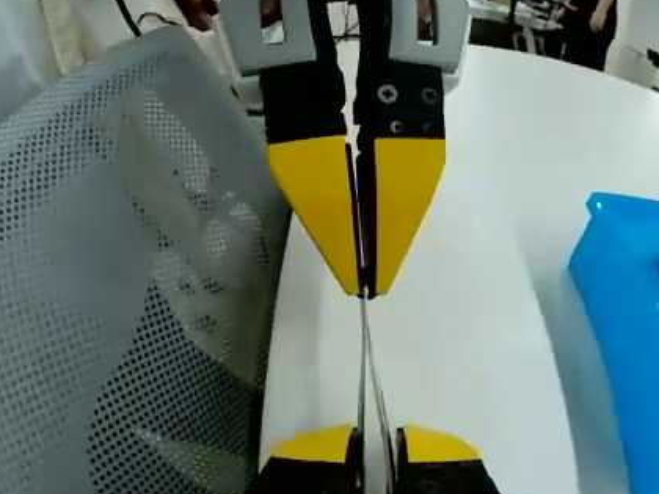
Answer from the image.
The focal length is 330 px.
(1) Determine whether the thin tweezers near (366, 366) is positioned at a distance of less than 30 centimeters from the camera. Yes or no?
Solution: Yes.
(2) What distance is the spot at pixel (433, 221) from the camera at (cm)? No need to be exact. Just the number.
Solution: 21
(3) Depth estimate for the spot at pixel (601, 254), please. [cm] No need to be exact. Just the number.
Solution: 13
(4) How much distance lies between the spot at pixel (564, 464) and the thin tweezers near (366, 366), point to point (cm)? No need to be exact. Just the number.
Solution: 11
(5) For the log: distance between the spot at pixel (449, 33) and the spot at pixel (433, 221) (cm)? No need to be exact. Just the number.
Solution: 14
